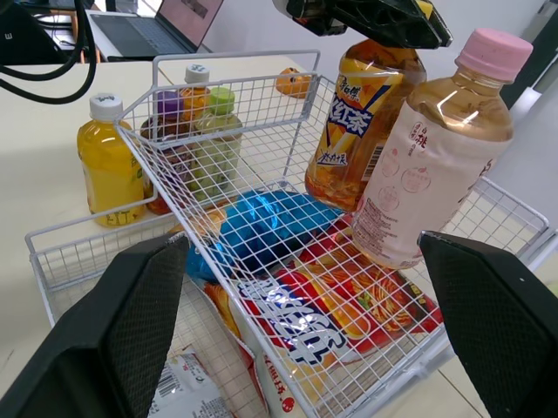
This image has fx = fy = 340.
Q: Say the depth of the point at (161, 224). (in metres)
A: 0.434 m
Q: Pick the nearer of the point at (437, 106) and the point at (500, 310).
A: the point at (500, 310)
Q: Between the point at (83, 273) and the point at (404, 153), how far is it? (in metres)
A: 0.337 m
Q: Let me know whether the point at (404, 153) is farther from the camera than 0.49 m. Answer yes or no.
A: no
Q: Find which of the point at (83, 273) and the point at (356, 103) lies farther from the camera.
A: the point at (83, 273)
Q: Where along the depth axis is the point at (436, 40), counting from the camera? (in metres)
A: 0.194 m
